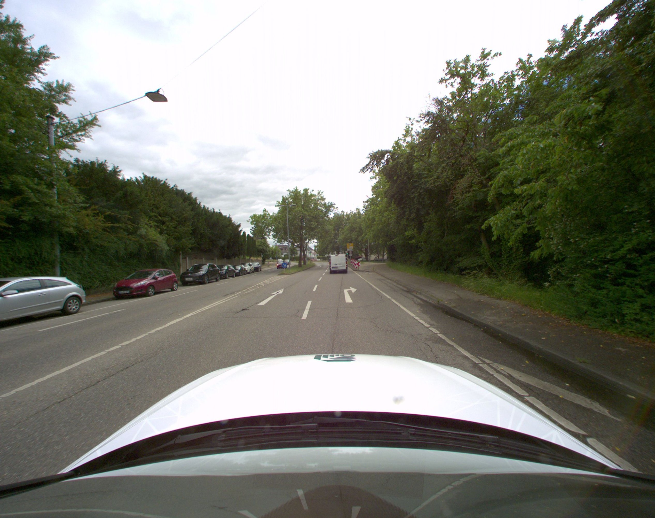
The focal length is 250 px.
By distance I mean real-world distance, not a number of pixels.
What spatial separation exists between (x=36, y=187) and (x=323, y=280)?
559 inches

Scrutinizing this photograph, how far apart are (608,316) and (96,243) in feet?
66.7

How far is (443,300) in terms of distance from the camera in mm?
8306

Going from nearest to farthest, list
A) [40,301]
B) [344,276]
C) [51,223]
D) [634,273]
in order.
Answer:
[634,273]
[40,301]
[51,223]
[344,276]

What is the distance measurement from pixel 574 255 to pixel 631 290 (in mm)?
1108

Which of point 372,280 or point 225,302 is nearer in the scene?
point 225,302

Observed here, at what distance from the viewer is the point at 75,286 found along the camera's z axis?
30.6ft

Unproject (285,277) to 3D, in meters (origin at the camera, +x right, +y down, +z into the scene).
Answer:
(-3.66, 1.62, 22.01)

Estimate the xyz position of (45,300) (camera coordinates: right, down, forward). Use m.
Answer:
(-9.09, 1.31, 8.20)

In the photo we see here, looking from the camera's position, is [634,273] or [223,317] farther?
[223,317]

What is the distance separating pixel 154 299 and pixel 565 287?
15.1 metres

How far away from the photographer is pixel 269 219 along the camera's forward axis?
3954 cm

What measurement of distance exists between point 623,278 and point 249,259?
172 feet

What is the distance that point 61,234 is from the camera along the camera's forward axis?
478 inches

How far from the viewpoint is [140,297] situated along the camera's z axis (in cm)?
1316

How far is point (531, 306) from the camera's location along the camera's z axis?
6.73 m

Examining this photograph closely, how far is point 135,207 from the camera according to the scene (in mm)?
16527

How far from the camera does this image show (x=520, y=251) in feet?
31.2

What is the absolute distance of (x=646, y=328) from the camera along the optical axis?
4099mm

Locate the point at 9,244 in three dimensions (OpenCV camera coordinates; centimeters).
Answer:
(-1245, -57, 1000)

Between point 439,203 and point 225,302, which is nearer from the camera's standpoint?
point 225,302

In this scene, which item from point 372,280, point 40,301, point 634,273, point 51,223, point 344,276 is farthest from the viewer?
point 344,276

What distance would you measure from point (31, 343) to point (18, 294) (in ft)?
12.1
